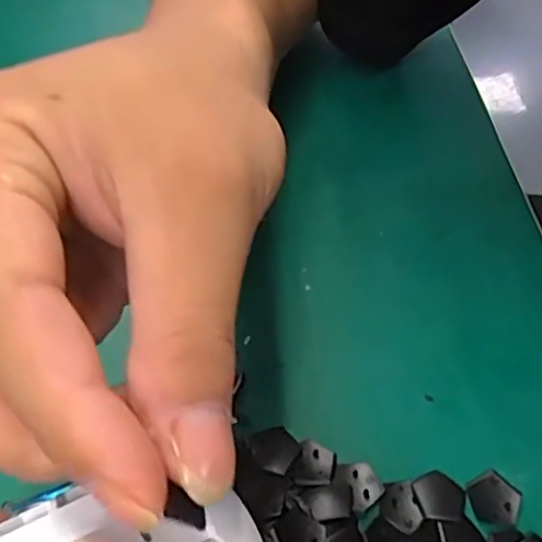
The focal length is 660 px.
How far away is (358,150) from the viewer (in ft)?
1.144

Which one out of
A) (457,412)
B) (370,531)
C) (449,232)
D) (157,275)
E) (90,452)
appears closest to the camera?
(90,452)

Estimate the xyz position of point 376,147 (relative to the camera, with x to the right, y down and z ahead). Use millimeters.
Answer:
(56, -66, 351)

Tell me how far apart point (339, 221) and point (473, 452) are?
12.1 centimetres

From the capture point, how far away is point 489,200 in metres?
0.325

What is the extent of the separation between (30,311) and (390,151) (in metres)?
0.270

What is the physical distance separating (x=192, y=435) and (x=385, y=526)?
5.64 inches

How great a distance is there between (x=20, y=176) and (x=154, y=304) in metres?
0.034

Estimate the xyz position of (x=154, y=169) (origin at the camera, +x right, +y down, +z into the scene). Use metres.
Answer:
(-0.023, -0.020, 0.130)

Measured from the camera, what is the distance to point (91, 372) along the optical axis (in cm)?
11.1

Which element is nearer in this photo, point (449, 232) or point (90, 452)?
point (90, 452)

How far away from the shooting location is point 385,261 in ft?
1.001

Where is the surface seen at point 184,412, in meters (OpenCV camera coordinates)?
(-0.016, 0.026, 0.120)

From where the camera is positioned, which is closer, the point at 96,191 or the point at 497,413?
the point at 96,191

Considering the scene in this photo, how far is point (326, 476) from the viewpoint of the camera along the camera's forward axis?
9.72 inches

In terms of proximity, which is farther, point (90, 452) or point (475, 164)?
point (475, 164)

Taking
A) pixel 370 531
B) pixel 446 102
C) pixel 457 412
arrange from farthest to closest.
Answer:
pixel 446 102 > pixel 457 412 > pixel 370 531

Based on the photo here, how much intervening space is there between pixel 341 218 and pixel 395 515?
14.0 centimetres

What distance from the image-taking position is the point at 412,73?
0.388 m

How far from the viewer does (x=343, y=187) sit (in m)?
0.333

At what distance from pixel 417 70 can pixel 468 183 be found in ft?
0.306

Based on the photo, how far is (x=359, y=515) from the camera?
0.239 m

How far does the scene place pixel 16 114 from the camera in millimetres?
126
